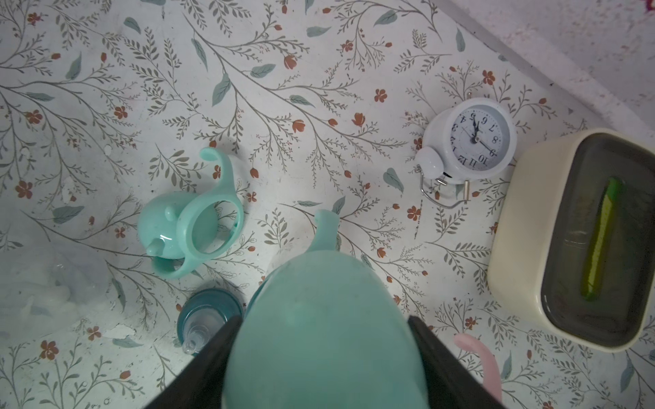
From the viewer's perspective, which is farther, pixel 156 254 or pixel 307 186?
pixel 307 186

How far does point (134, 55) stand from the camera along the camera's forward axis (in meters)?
0.268

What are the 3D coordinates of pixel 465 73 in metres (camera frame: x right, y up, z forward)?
(0.183, 0.154, 0.298)

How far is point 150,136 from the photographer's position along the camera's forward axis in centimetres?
26.5

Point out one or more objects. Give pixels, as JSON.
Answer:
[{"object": "mint cap", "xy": [318, 361]}]

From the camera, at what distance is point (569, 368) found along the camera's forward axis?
0.289m

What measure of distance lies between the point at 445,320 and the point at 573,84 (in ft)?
1.125

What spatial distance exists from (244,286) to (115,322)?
14.3cm

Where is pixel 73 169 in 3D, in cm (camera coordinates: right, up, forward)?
(-28.3, 3.3, 25.7)

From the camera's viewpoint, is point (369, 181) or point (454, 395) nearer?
point (454, 395)

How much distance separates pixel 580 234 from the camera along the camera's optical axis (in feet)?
0.740

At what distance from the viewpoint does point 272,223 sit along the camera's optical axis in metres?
0.270

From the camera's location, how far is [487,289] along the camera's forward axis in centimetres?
28.6

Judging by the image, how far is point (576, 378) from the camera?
289 mm

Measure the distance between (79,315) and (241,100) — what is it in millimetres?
279

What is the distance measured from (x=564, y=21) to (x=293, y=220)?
0.404 m

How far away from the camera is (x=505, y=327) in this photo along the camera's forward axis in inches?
11.22

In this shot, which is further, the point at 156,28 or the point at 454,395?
the point at 156,28
